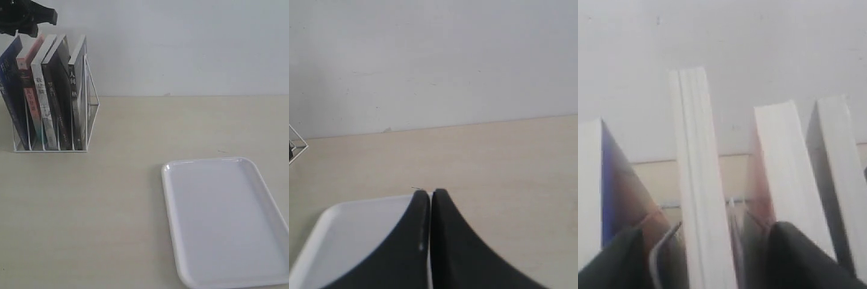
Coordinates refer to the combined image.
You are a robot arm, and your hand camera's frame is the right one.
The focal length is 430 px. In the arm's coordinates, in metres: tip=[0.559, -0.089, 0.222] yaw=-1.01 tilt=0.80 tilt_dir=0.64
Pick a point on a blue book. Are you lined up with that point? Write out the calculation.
Blue book: pixel (615, 188)
Going straight down, the gripper lands at: (716, 288)
Gap right in the picture ~ -0.043 m
Gap up in the picture ~ 0.046 m
Picture right, in the arm's axes = (cos(yaw), sin(yaw)) = (cos(-1.01), sin(-1.01)) = (0.532, -0.847)
Picture up, in the arm's axes = (-sin(yaw), cos(yaw)) = (0.847, 0.532)
Move = gap right * picture right + gap up * picture up = -0.043 * (0.532, -0.847) + 0.046 * (0.847, 0.532) = (0.016, 0.061) m
Target = tip + move = (0.559, -0.089) + (0.016, 0.061) = (0.575, -0.028) m
Length of the move = sqrt(0.016**2 + 0.061**2) = 0.063 m
Lined up (within 0.02 m)? 0.063 >= 0.02, so no
